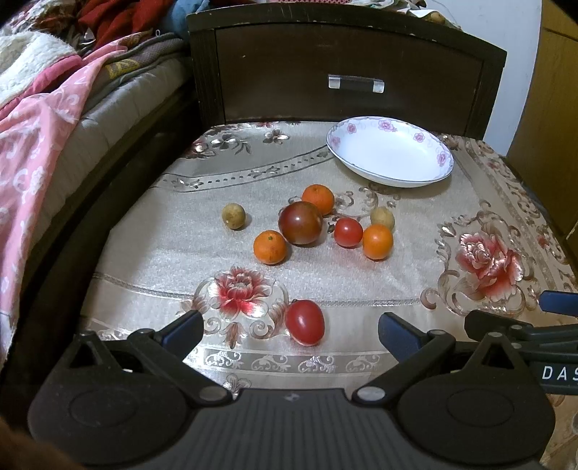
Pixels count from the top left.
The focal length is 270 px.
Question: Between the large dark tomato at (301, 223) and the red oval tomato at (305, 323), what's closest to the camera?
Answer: the red oval tomato

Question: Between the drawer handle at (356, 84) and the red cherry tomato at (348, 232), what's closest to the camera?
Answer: the red cherry tomato

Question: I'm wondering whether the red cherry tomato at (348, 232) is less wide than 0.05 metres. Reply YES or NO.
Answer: YES

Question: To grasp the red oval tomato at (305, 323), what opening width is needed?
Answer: approx. 0.029 metres

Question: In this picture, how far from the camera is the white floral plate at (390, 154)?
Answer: approx. 0.359 metres

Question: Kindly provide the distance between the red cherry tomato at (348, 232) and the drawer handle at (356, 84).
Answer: approx. 0.270 metres

